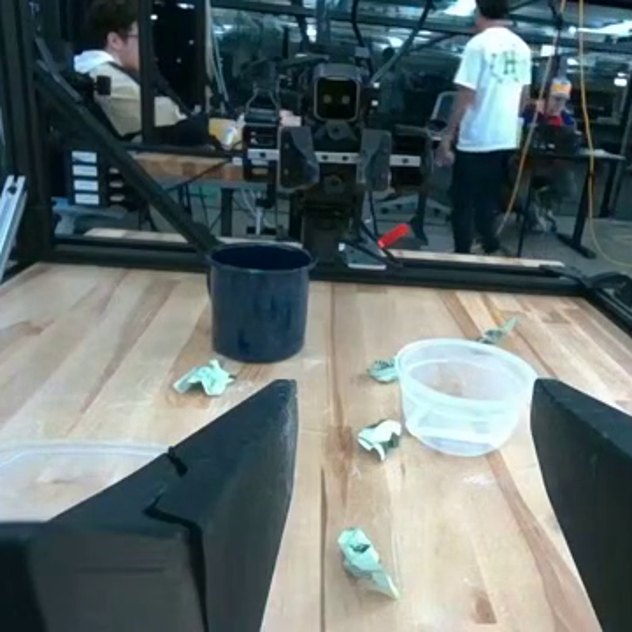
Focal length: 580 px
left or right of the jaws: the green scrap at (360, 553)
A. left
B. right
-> A. left
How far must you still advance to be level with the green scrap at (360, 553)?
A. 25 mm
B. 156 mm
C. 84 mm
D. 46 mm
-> B. 156 mm
